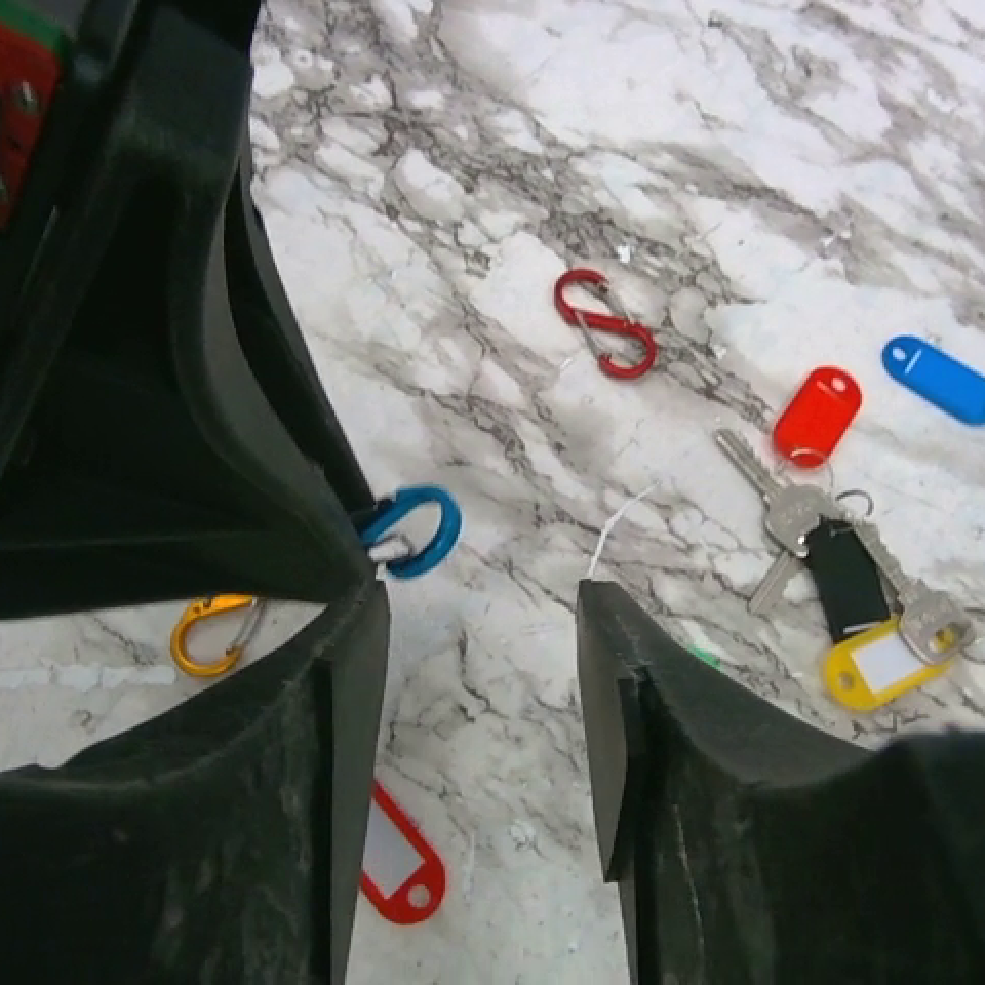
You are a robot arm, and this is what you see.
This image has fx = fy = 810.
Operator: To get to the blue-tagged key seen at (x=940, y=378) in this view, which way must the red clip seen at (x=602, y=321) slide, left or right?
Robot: right
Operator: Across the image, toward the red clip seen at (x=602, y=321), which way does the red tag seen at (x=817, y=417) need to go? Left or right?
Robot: left
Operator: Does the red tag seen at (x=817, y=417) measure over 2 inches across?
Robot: no
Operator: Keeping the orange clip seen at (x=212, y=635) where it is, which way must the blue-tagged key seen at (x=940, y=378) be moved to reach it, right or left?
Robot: left
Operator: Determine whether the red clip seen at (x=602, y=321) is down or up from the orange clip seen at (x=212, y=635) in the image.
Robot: up
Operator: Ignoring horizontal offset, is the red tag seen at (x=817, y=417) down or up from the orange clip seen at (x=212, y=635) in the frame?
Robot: up
